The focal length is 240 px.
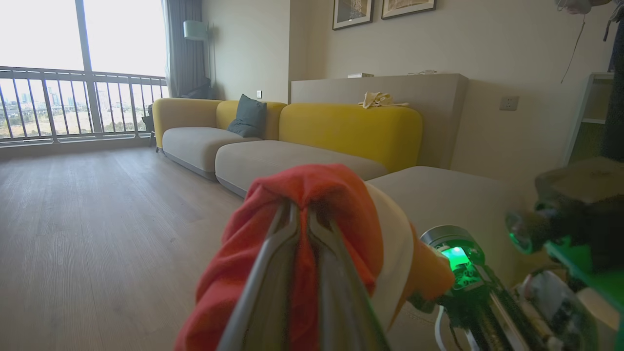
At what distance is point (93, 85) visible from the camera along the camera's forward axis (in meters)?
2.63

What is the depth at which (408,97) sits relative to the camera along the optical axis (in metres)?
1.43

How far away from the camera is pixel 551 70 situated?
1.20 meters

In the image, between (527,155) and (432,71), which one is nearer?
(527,155)

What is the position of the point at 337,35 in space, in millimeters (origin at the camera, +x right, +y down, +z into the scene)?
(242, -1166, 2093)

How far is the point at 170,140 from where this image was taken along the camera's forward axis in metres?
2.19

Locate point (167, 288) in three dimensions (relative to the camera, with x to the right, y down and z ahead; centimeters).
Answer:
(-50.1, 42.6, 82.5)

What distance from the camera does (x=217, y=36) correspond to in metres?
2.92

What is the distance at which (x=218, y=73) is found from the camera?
3020 mm

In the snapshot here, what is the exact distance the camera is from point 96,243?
1036 mm

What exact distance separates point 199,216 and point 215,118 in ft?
5.03

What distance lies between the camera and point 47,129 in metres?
2.42

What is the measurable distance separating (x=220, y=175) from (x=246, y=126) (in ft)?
1.65

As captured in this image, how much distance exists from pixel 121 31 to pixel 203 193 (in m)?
2.54

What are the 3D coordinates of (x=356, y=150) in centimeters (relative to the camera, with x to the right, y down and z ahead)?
(27.9, -10.6, 143.7)

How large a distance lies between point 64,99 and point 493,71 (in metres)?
3.92

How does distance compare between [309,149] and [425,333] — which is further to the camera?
[309,149]

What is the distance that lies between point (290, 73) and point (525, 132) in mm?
1820

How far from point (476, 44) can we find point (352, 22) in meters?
0.99

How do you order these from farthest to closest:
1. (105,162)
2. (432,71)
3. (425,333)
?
(105,162) > (432,71) > (425,333)

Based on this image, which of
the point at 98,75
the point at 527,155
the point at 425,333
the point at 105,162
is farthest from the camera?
the point at 98,75

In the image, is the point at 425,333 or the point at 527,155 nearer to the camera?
the point at 425,333

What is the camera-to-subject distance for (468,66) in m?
1.47
